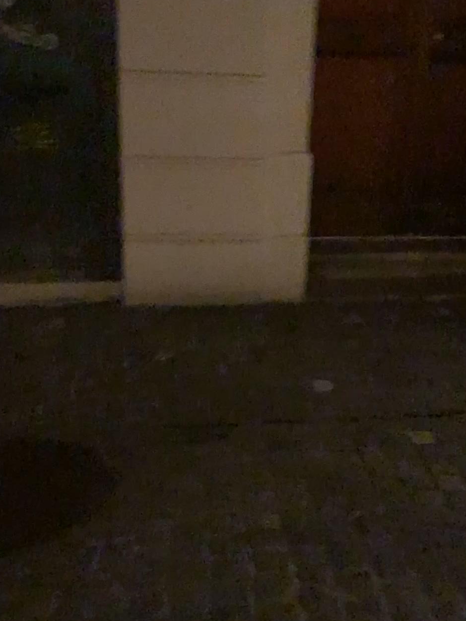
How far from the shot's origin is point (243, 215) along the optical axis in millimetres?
3933

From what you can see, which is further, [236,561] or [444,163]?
[444,163]

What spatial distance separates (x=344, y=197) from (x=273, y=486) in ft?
7.99

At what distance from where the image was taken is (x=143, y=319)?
3.83 metres

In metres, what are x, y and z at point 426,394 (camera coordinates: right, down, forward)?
(0.79, 0.34, 3.20)

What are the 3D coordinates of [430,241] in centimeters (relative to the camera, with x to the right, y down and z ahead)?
(117, -41, 470)

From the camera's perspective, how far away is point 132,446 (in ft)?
9.07

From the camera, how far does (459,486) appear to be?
2.51 m

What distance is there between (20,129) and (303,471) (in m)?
2.31

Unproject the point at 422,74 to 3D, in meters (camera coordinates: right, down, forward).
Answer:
(1.05, -1.31, 4.39)

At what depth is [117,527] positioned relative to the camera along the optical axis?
2.29m

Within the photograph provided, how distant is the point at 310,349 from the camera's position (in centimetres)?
357

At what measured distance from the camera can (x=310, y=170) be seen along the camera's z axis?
448 cm

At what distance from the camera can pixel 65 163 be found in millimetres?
4021

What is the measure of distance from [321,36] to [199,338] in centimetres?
180

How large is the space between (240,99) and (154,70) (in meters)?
0.41

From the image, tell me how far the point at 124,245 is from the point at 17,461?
1.48 m

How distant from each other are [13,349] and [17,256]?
764 mm

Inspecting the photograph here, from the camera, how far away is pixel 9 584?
2036mm
